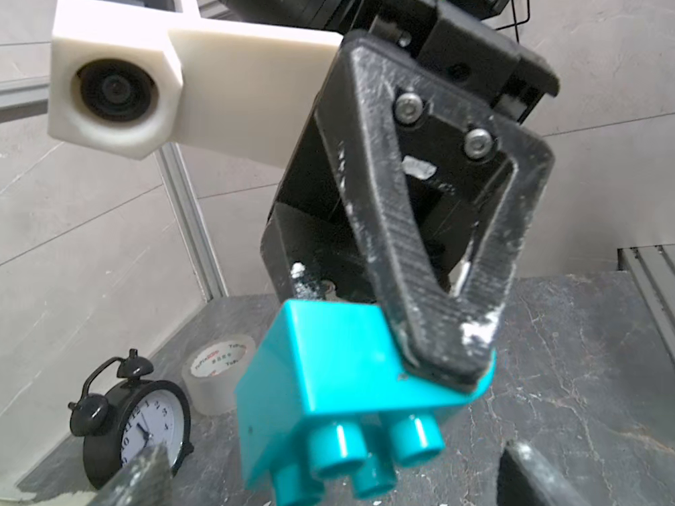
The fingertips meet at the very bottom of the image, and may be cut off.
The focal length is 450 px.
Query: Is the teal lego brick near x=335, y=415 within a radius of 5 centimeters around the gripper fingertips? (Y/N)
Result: Y.
